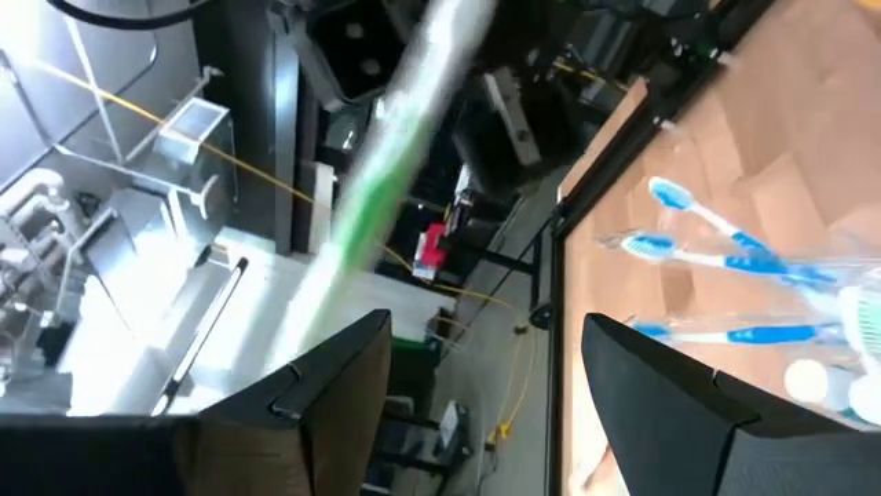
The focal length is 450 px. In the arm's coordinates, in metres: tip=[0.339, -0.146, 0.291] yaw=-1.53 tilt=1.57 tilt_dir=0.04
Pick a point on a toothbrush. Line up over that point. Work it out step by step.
Toothbrush: at (653, 247)
Going straight down, the gripper lands: right of the picture
Gap right in the picture ≈ 0.011 m (as if seen from straight overhead; perspective puts the point's pixel left of the landing spot)
Gap up in the picture ≈ 0.178 m
Picture right, in the arm's axes = (cos(yaw), sin(yaw)) = (cos(-1.53), sin(-1.53)) = (0.041, -0.999)
Picture up, in the arm's axes = (-sin(yaw), cos(yaw)) = (0.999, 0.041)
Move = gap right × picture right + gap up × picture up = 0.011 × (0.041, -0.999) + 0.178 × (0.999, 0.041) = (0.178, -0.004) m
Target = tip + move = (0.339, -0.146) + (0.178, -0.004) = (0.517, -0.150) m
Distance to move = √(0.178² + (-0.004)²) = 0.178 m
Lined up before moving (within 0.02 m)? 0.178 ≥ 0.02, so no
